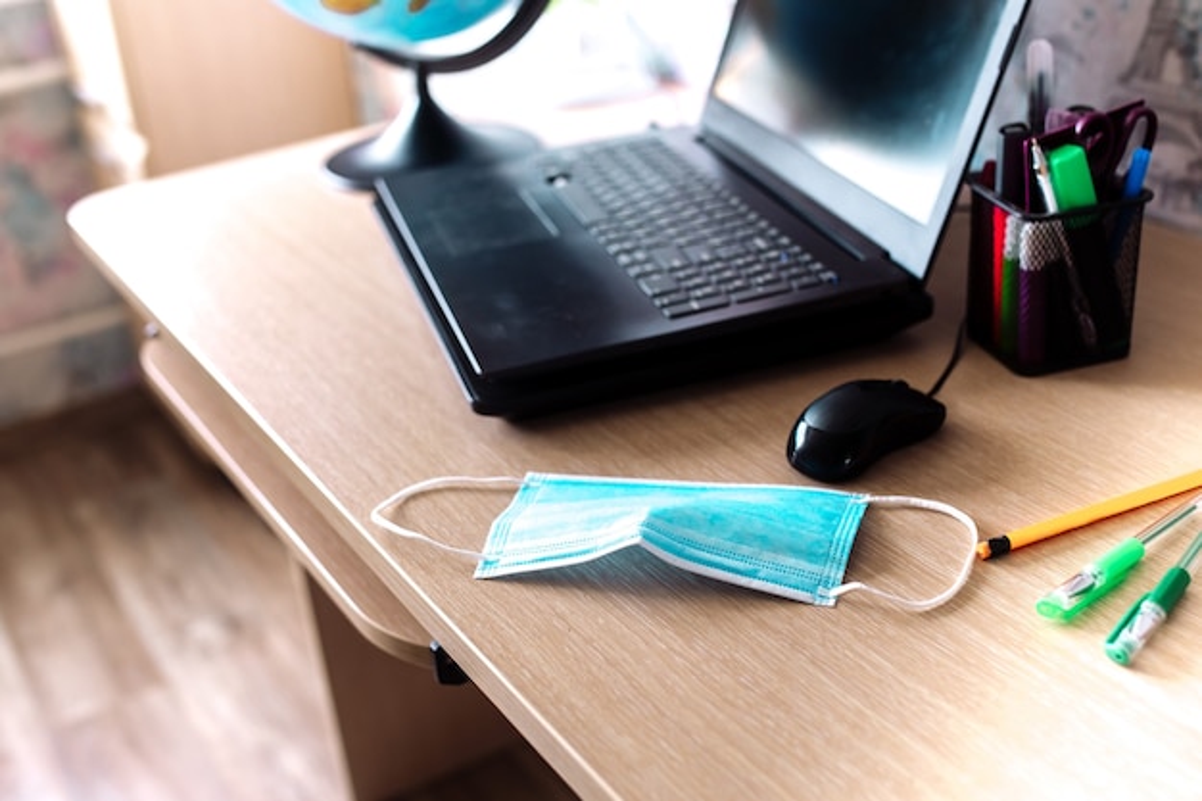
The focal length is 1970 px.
Not the pixel distance, the real one: how far is the black mouse near (861, 427) from the pen holder near (1053, 281)?
0.157 m
What's the range from the camera to the laptop keyboard near (682, 231)?
1.275 m
The surgical face mask near (682, 531) — real length?
0.305 m
